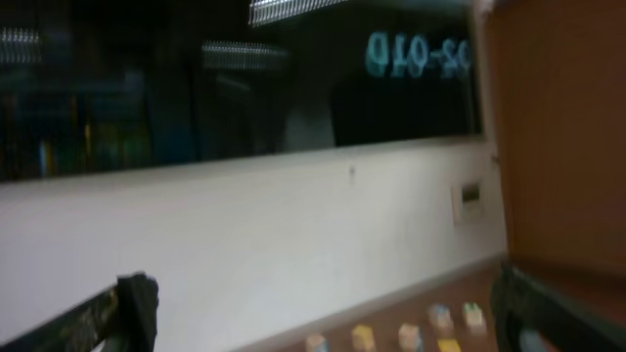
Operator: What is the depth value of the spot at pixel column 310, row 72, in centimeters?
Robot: 74.6
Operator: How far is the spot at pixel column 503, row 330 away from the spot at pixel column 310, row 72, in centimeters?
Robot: 72.3
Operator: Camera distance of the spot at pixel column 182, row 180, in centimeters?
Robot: 60.6
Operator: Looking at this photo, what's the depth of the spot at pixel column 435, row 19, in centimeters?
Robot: 95.4
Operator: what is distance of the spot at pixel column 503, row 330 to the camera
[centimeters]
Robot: 8.4
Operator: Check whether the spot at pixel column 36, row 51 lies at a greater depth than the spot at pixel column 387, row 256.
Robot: no
